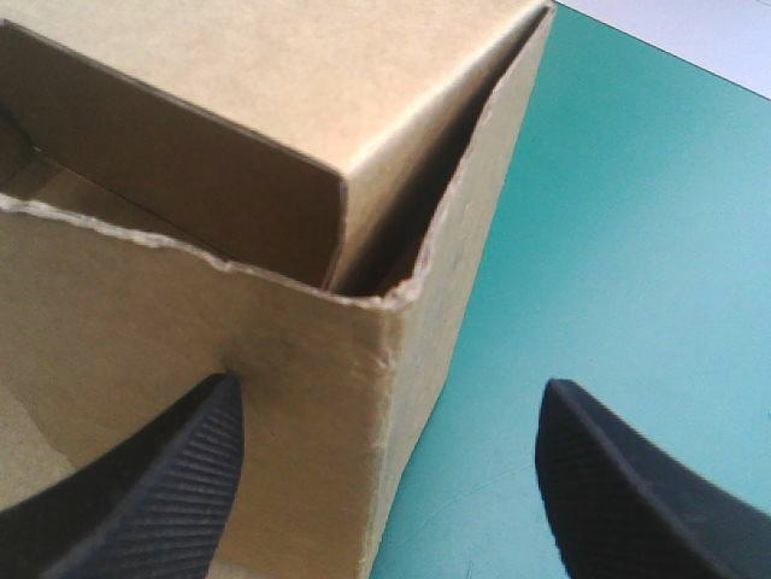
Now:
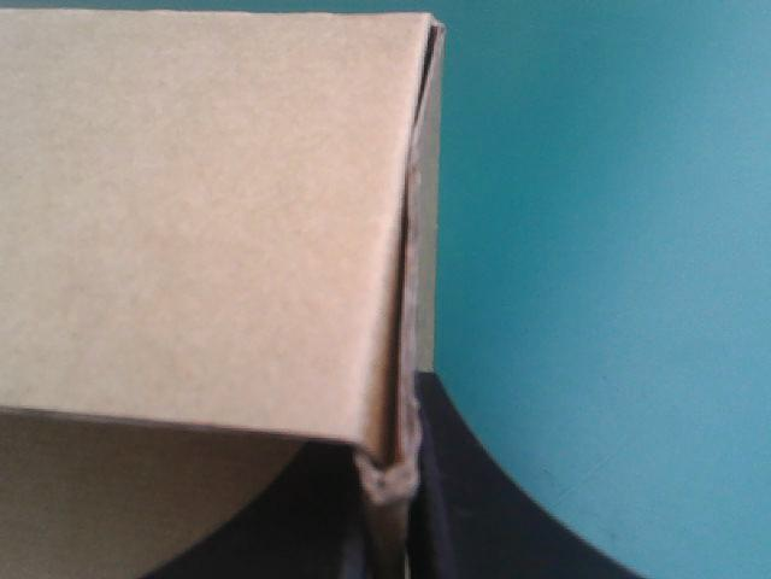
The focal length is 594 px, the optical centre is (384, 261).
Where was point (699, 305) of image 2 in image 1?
[647, 363]
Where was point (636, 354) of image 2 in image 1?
[586, 387]
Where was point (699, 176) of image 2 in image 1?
[675, 258]
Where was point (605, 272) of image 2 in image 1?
[578, 313]
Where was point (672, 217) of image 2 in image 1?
[645, 285]
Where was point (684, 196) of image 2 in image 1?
[659, 270]
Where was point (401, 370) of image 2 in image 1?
moved
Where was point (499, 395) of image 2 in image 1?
[464, 388]
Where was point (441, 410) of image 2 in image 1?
on the gripper
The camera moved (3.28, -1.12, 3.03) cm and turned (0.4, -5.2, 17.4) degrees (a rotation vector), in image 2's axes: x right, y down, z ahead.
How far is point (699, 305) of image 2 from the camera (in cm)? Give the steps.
In image 1: (647, 363)
Lens distortion: small
Corrected for the turn = (647, 363) rotated by (-0.4, 5.2, -17.4) degrees = (734, 276)
Disparity in x = 734 − 699 = 35 px
Pixels from centre = 734 − 384 = 350 px
Depth = (focal length × move right − pixels from centre × move ahead) ÷ disparity = (594 × 3.28 − 350 × 3.03) ÷ 35 = (1948.32 − 1060.5) ÷ 35 = 887.82 ÷ 35 = 25.4 cm
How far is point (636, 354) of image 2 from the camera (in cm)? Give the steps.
In image 1: (586, 387)
Lens distortion: small
Corrected for the turn = (586, 387) rotated by (-0.4, 5.2, -17.4) degrees = (678, 319)
Disparity in x = 678 − 636 = 42 px
Pixels from centre = 678 − 384 = 294 px
Depth = (focal length × move right − pixels from centre × move ahead) ÷ disparity = (594 × 3.28 − 294 × 3.03) ÷ 42 = (1948.32 − 890.82) ÷ 42 = 1057.5 ÷ 42 = 25.2 cm
